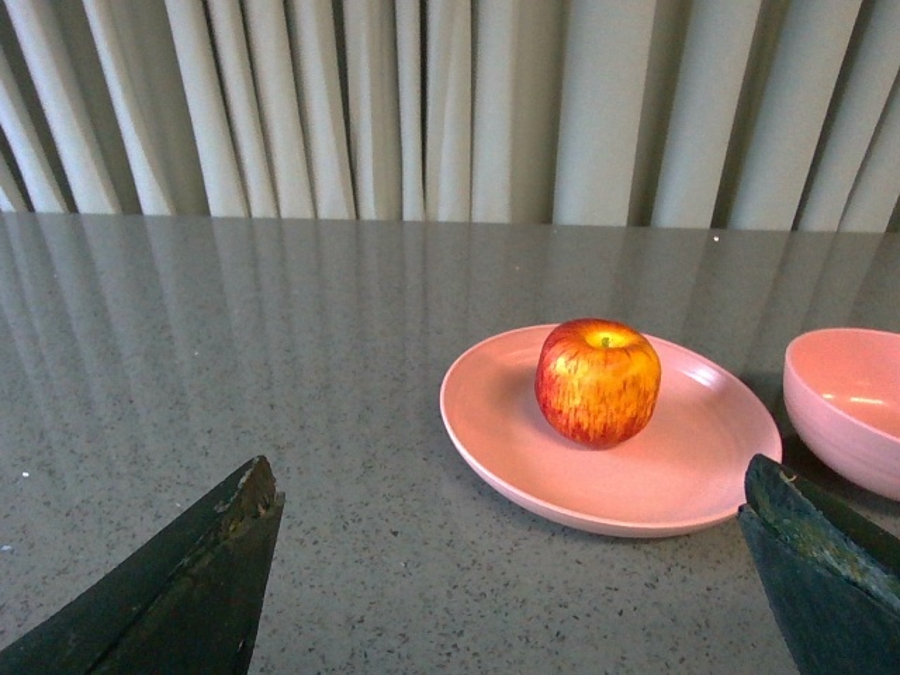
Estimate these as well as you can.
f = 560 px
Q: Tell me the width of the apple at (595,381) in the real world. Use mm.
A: 68 mm
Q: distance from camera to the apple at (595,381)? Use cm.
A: 30.1 cm
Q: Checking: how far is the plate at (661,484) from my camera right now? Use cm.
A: 30.9 cm
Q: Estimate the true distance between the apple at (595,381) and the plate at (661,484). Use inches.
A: 2.8 in
